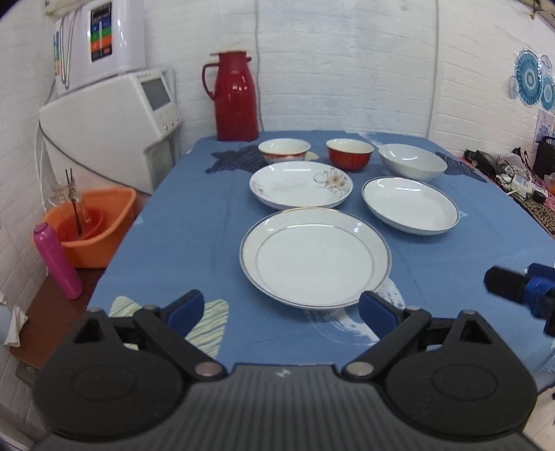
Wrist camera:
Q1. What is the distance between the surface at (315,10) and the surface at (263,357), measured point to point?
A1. About 93.3 centimetres, straight-line.

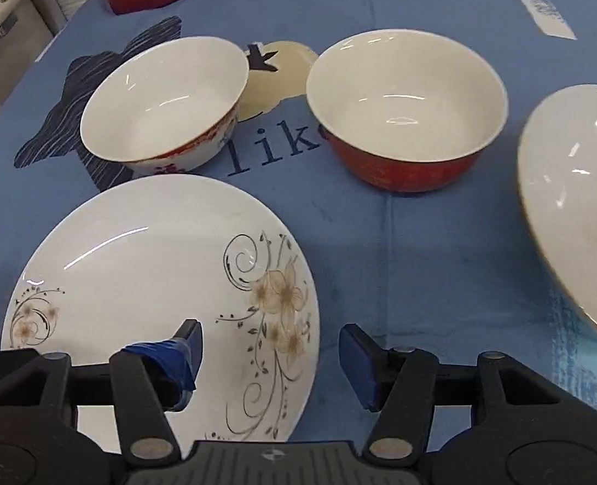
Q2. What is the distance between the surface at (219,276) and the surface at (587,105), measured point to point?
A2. About 22.4 centimetres, straight-line.

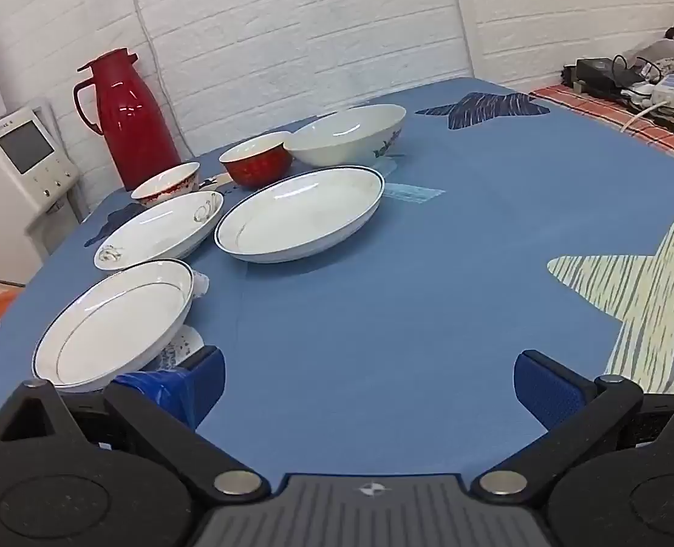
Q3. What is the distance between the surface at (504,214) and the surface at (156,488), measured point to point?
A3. About 37.3 centimetres, straight-line.

